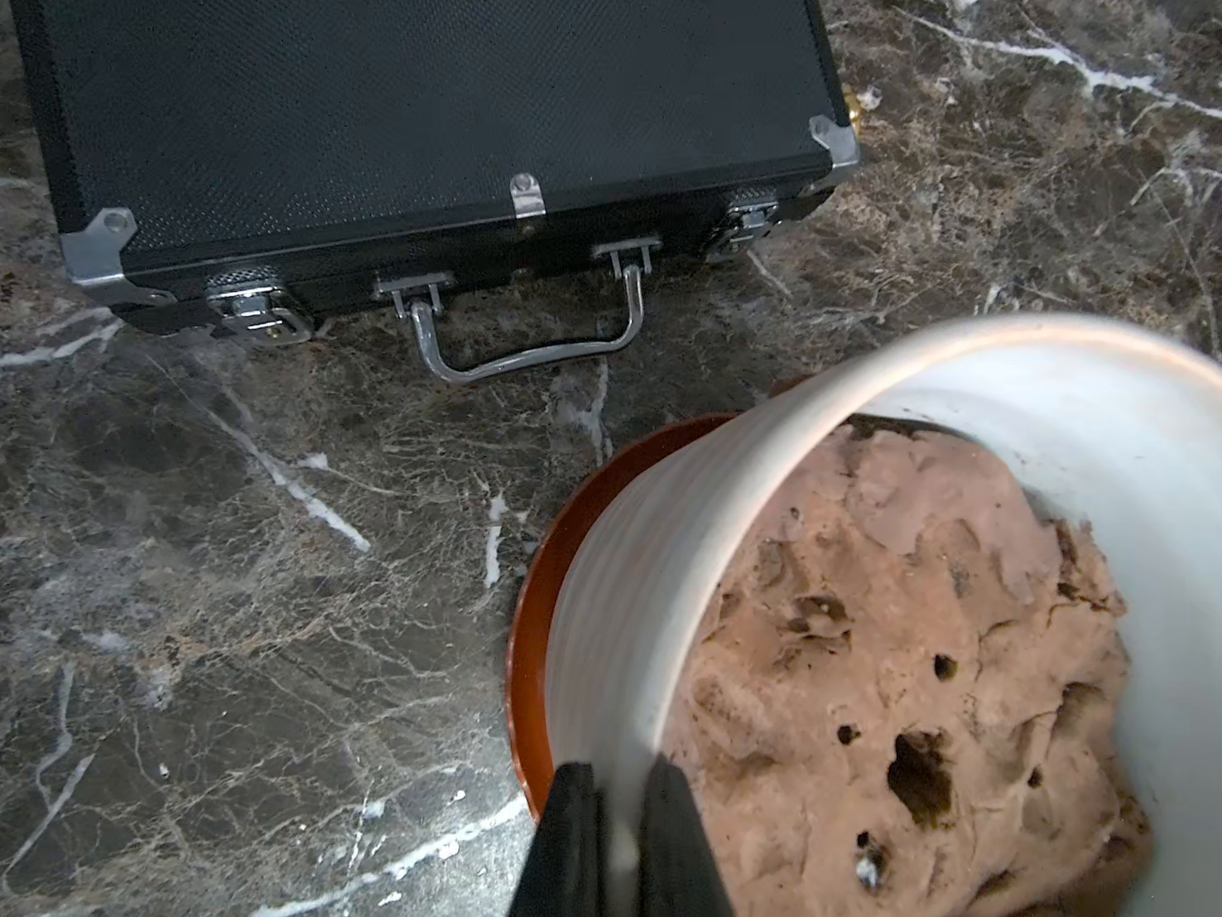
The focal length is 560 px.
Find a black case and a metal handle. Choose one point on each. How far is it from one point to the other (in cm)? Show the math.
Black case: pixel (328, 152), depth ~ 19.7 cm
Metal handle: pixel (581, 349), depth ~ 26.2 cm
Gap across the image ~ 9.9 cm
Depth gap = 26.2 - 19.7 = 6.5 cm
Straight-line distance = sqrt(gap across the image**2 + depth gap**2) = sqrt(9.9**2 + 6.5**2) = 11.8 cm
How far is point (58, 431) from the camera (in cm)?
22.4
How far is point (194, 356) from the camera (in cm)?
23.7
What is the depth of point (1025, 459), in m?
0.155
